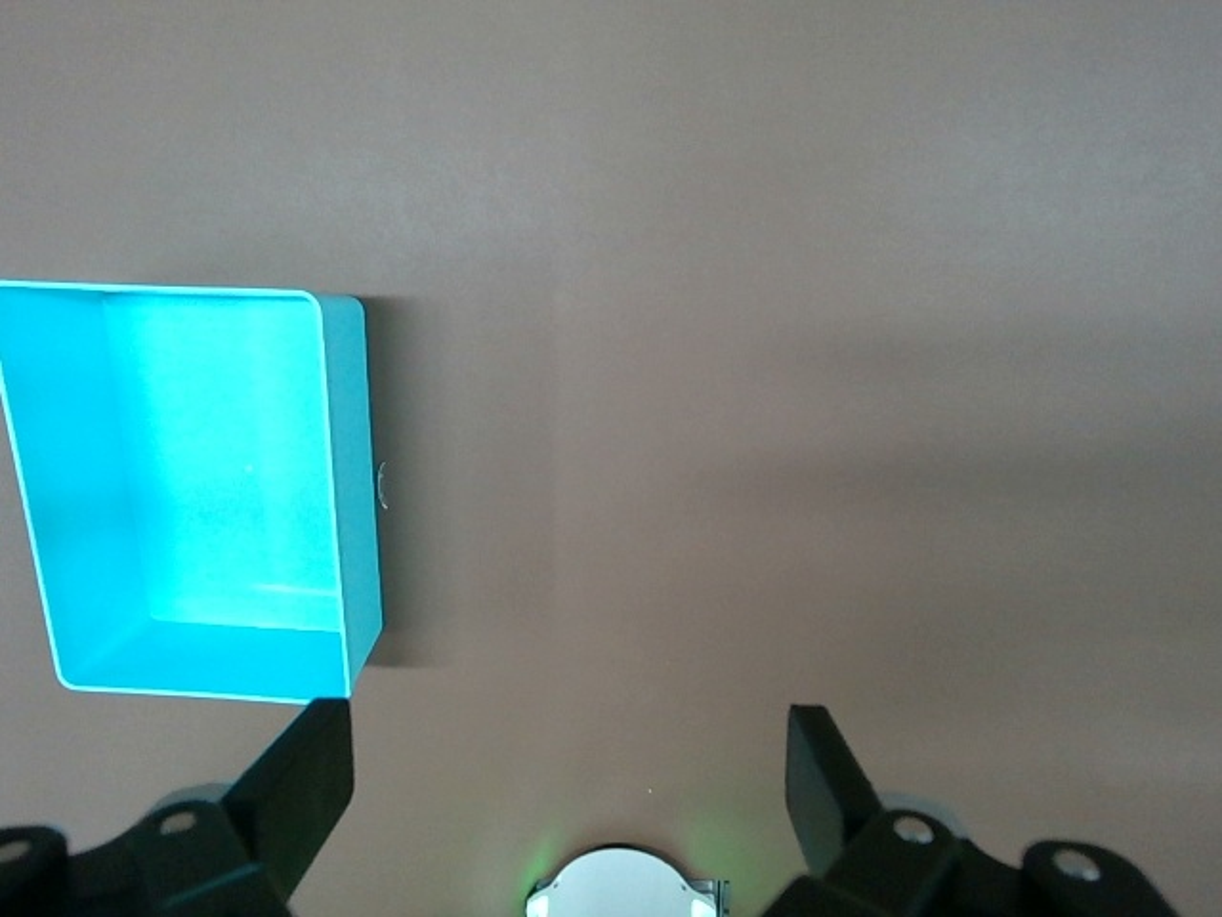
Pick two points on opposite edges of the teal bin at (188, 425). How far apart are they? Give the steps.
Real span ≈ 32.8 cm
Edges: (190, 289), (190, 694)
Span in the image = 694 - 289 = 405 px
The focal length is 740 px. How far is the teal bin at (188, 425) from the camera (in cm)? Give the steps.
Depth = focal length * real span / span in the image = 740 * 32.8 / 405 = 59.9 cm
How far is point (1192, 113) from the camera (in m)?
0.533
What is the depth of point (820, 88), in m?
0.540
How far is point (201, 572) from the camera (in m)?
0.667
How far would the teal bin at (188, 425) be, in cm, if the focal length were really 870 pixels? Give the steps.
Depth = focal length * real span / span in the image = 870 * 32.8 / 405 = 70.5 cm
